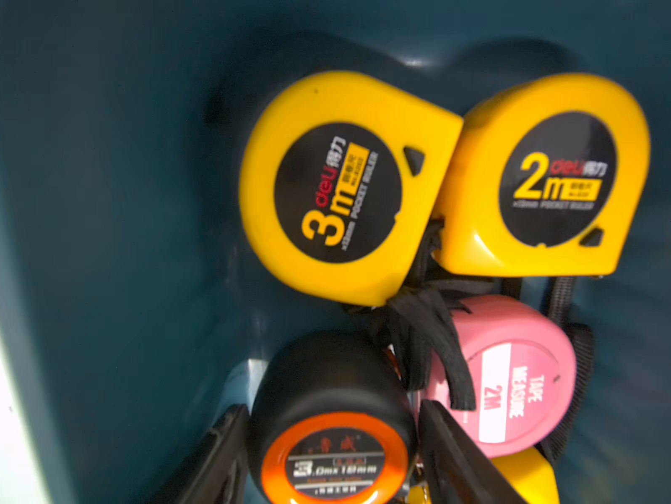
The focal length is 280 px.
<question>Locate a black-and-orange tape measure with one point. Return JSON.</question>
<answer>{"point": [328, 375]}</answer>
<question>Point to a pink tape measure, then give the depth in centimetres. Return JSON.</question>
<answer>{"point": [521, 383], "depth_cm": 10.4}</answer>
